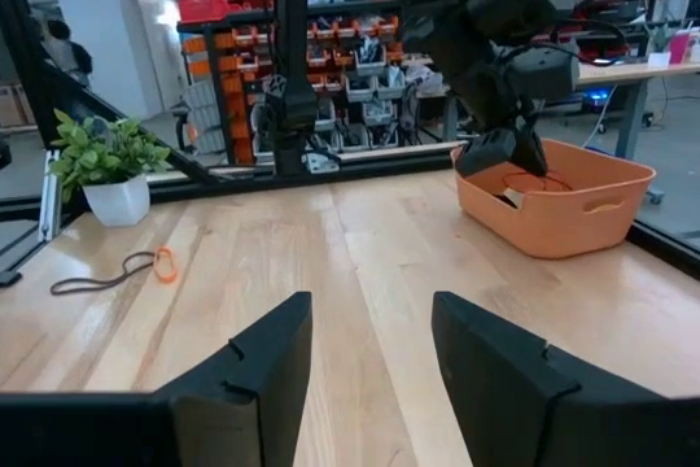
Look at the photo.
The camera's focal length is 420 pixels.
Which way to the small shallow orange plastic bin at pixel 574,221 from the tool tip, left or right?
Right

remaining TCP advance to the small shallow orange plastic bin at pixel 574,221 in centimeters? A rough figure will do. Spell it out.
Twenty-nine centimetres

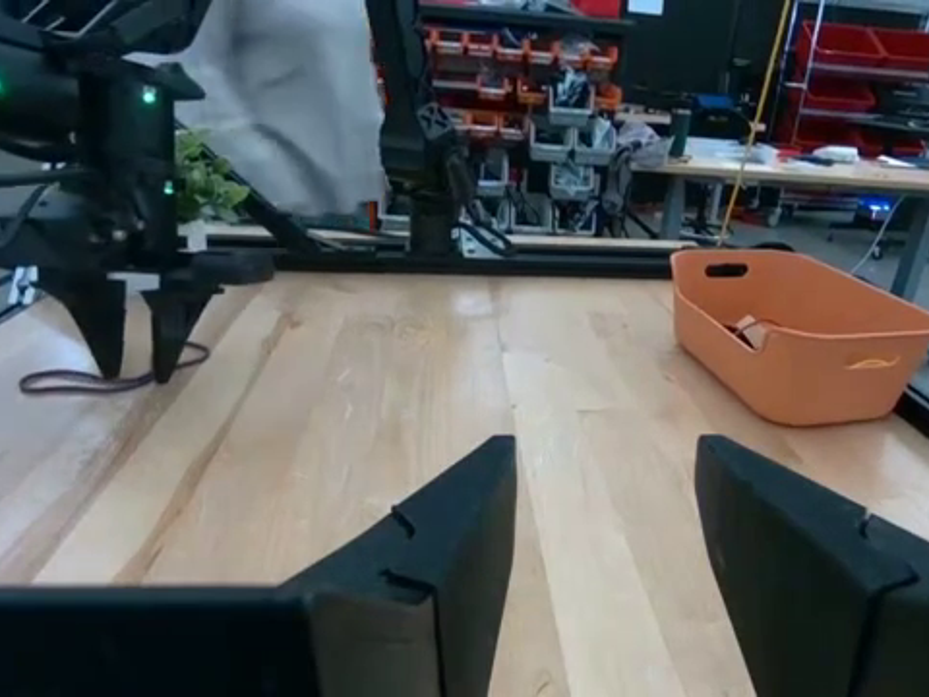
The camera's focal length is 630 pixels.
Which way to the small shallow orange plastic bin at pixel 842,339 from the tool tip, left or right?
Right

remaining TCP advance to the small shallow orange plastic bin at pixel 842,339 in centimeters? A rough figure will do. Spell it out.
Twenty-nine centimetres

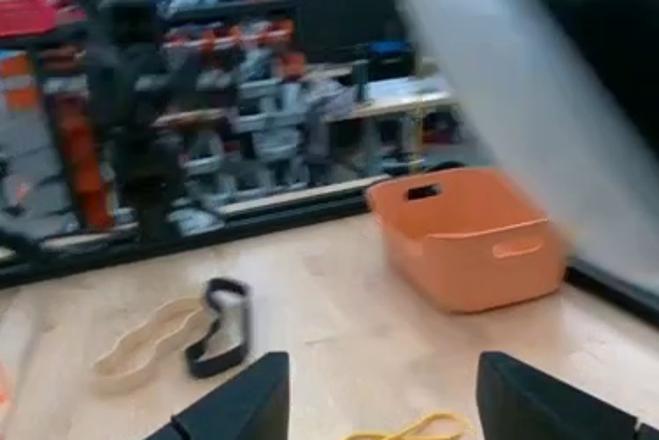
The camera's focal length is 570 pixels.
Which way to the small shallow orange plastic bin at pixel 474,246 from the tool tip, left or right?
Right

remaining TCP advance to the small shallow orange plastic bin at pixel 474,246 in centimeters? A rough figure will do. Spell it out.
Thirty-three centimetres

